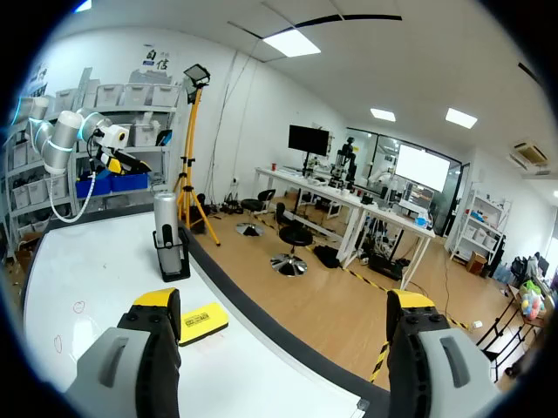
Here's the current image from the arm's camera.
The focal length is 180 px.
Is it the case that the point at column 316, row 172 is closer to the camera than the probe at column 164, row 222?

no

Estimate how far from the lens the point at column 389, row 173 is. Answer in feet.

It's roughly 8.1 feet from the lens.

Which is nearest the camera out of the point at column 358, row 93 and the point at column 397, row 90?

The point at column 397, row 90 is closer to the camera.

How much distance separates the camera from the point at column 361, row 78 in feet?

The depth is 7.6 feet.

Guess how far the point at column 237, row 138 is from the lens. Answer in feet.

Approximately 9.0 feet.

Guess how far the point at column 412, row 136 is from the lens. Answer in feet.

It's 13.6 feet away.

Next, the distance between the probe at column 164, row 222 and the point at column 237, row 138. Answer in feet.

Straight line: 9.1 feet.

